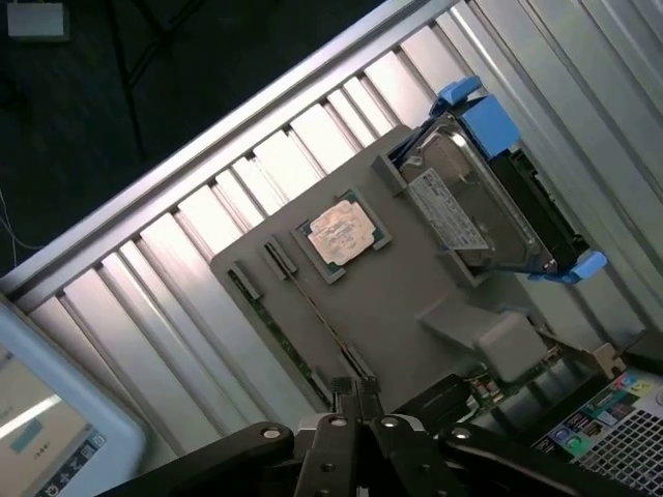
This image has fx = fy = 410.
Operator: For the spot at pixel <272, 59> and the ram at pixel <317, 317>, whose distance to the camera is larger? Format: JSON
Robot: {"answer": "spot at pixel <272, 59>"}
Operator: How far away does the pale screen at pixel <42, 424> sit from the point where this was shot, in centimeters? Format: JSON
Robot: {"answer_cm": 31.0}
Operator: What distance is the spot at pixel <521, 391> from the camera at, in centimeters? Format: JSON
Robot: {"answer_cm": 35.9}
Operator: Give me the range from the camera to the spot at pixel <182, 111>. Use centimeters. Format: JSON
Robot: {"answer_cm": 115.5}
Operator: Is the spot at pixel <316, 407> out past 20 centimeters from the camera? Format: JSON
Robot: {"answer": true}
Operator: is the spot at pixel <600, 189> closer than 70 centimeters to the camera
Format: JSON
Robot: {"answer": true}
